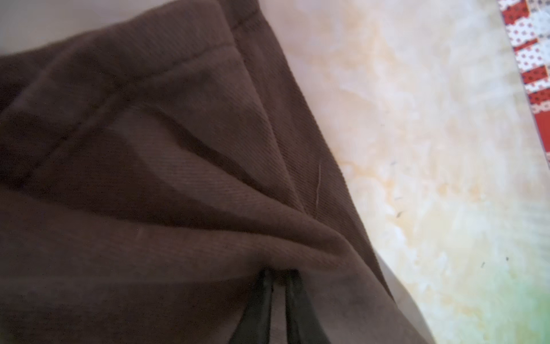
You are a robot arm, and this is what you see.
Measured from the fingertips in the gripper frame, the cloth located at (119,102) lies six centimetres left, eight centimetres up and one centimetre forward.
